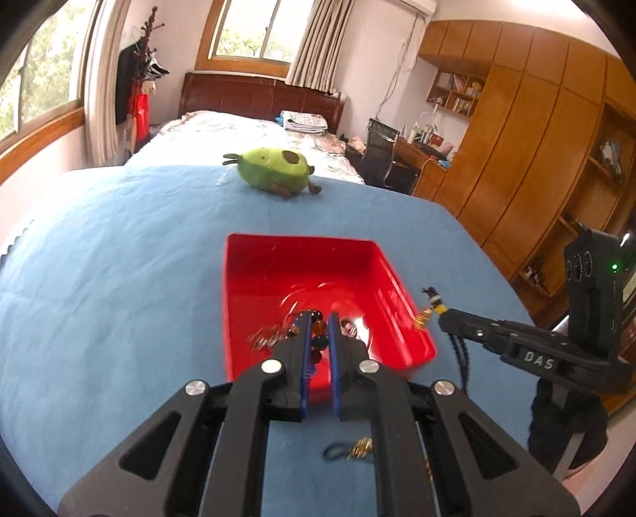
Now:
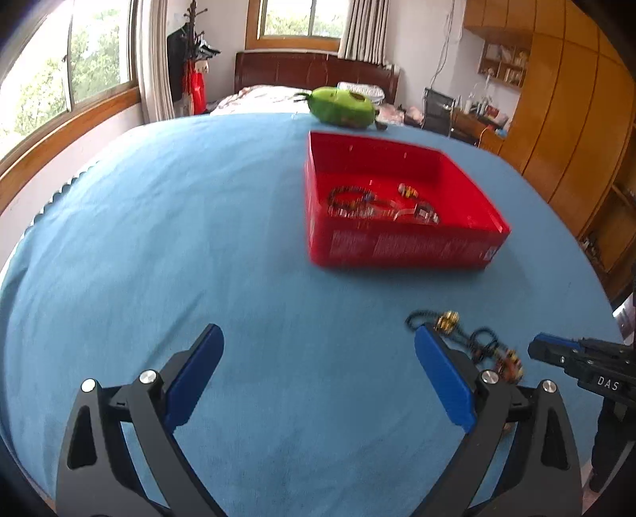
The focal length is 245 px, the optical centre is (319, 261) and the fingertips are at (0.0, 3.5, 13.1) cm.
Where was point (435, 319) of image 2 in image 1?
[350, 449]
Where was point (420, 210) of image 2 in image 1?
[344, 324]
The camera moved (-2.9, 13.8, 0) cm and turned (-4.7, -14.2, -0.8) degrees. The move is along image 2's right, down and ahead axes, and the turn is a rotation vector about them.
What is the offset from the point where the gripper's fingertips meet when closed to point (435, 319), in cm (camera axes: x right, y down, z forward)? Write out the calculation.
Match in image 1: (350, 449)
Lens distortion: too large to triangulate
Depth ≈ 22.4 cm
Right of the camera ≈ 11.8 cm
Down from the camera ≈ 5.9 cm
From the fingertips = (right, down, depth) - fingertips = (11.8, 5.9, 22.4) - (0.0, 3.5, 13.1) = (11.8, 2.4, 9.3) cm
Between the fingers? no
